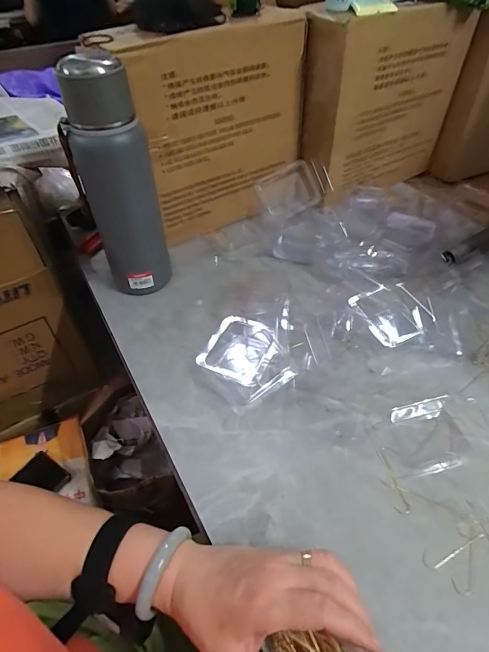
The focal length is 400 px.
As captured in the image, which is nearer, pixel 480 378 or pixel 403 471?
pixel 403 471

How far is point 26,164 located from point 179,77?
0.233 metres

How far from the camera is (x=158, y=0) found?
0.465m

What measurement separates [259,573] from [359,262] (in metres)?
0.422

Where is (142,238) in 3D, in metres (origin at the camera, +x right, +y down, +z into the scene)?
(-0.138, -0.118, 0.537)

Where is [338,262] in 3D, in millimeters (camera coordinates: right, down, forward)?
(132, -89, 561)

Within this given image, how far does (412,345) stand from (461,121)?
1.629 feet

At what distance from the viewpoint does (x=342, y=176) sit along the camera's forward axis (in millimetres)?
670

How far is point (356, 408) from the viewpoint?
430mm

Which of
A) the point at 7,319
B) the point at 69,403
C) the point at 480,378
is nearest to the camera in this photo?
the point at 480,378

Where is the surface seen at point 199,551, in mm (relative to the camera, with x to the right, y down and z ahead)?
(-35, 179, 315)

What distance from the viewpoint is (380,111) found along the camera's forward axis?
0.628 meters

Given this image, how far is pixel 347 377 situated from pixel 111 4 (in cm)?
258.4

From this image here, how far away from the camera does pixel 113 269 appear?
22.06 inches

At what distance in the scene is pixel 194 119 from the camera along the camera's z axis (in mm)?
539

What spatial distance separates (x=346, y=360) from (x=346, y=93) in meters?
0.386

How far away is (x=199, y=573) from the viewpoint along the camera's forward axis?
0.953 feet

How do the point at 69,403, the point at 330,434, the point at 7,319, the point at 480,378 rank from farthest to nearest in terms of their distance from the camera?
1. the point at 69,403
2. the point at 7,319
3. the point at 480,378
4. the point at 330,434

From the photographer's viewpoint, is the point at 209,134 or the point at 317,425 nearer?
the point at 317,425

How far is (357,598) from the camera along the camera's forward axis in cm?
26.8

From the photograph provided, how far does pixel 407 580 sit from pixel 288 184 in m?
0.581

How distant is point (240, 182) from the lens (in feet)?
2.115

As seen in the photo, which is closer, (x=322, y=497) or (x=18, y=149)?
(x=322, y=497)
